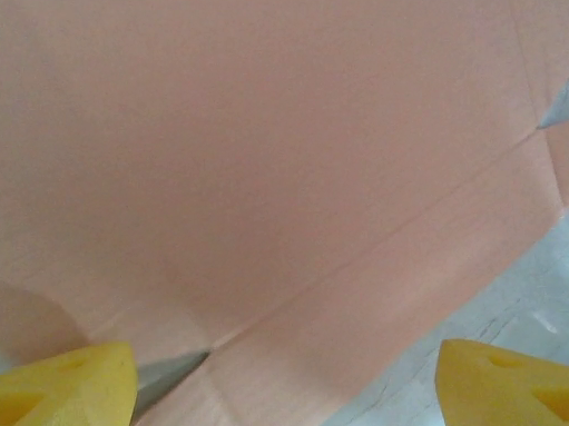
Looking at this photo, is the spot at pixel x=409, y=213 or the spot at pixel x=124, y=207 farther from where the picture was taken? The spot at pixel x=409, y=213, I'd say.
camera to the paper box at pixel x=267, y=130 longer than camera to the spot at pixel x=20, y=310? Yep
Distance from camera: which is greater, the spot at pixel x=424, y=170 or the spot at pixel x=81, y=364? the spot at pixel x=424, y=170
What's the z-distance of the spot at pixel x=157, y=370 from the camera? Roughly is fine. Approximately 4 inches.
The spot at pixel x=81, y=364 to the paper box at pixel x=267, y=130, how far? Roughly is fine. Approximately 3 inches.
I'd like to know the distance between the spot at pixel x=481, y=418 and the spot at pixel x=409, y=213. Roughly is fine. About 3 inches, straight-line.
